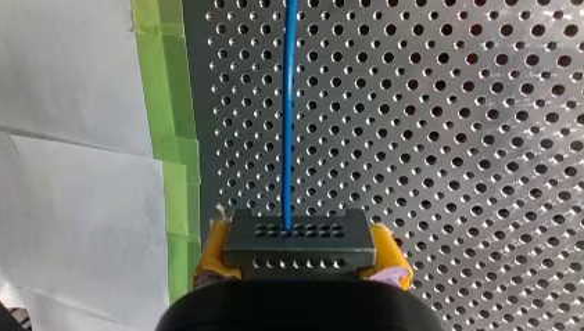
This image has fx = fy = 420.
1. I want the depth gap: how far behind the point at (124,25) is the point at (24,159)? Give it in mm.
Roughly 102 millimeters.
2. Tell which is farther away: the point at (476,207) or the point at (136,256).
The point at (136,256).
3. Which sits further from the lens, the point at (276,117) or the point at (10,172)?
The point at (10,172).
